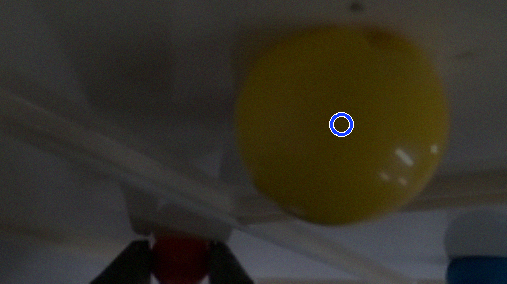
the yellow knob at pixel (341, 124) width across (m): 0.019
